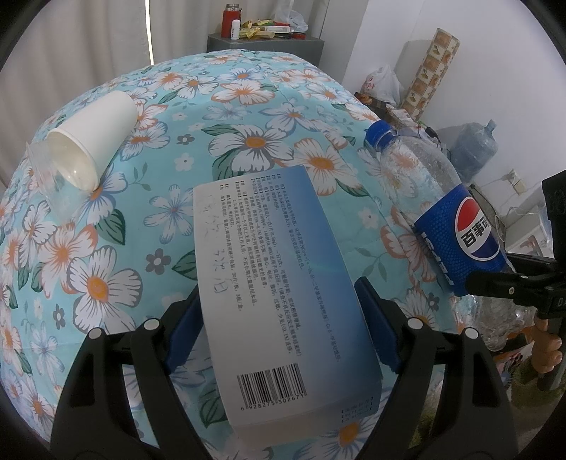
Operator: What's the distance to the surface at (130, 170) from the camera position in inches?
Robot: around 5.9 inches
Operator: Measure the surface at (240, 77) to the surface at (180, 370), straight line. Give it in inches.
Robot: around 13.3 inches
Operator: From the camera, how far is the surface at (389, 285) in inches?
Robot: around 5.3 inches
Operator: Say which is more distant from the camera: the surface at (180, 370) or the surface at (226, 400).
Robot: the surface at (180, 370)
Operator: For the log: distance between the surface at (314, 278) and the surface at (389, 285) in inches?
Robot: around 3.0 inches
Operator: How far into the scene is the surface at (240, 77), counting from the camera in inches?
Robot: around 10.1 inches
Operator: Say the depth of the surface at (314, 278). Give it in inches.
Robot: around 3.7 inches
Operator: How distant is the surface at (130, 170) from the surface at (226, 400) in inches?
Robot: around 7.2 inches
